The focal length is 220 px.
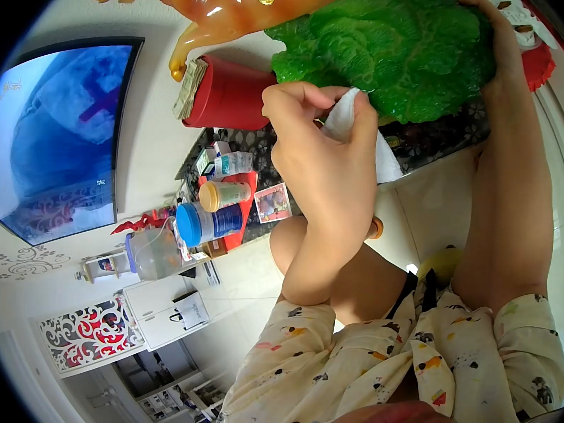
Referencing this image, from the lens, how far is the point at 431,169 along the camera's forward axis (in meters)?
1.112

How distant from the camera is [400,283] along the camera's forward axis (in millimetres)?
407

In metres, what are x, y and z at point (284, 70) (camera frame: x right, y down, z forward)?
(0.000, -0.137, 0.179)

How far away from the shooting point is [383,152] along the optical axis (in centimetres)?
16.3

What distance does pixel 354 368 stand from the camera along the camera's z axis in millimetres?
197

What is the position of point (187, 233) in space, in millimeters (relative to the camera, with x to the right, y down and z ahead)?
(-266, 60, 568)

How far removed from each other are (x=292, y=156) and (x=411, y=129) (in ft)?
0.744

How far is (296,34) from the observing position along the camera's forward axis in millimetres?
144

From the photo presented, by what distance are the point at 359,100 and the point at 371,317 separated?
38.8cm

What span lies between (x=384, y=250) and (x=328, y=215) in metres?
0.658

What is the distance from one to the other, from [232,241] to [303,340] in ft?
1.859

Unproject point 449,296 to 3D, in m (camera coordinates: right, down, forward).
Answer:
(0.321, 0.162, 0.300)

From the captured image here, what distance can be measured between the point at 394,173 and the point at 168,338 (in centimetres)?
259.2

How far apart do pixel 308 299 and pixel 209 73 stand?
1.476 ft

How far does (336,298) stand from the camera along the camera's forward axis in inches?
15.26

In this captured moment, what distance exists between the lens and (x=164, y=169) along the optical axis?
849 mm

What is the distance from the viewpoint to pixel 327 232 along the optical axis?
6.40 inches

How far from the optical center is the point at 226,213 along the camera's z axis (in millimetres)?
616
